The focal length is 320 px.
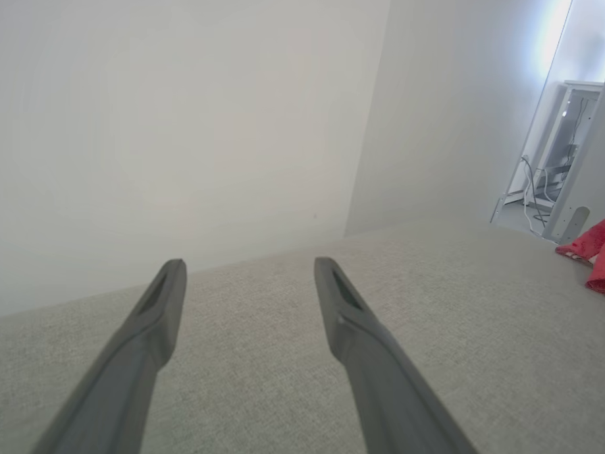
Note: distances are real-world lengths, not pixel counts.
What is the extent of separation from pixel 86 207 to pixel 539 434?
1.539 feet

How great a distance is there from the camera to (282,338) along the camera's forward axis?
0.750 ft

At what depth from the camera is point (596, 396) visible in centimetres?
22.6

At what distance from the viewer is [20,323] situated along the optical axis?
0.219 meters

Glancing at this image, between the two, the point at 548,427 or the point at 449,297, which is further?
the point at 449,297

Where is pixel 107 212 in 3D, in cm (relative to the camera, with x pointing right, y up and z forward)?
(-25.9, 1.9, 40.5)

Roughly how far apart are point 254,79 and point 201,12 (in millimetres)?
117

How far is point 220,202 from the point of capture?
518 mm

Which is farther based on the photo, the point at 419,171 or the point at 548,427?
the point at 419,171

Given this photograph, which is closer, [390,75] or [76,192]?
[76,192]

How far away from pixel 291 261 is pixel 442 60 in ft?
2.221

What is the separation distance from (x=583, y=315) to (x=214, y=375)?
0.327 metres

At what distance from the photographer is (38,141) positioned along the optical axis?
1.069 ft

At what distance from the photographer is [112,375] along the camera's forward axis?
0.060 metres

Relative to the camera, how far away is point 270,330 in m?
0.236

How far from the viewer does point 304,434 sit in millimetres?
167

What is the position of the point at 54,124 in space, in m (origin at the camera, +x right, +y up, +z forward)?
(-0.282, 0.117, 0.330)
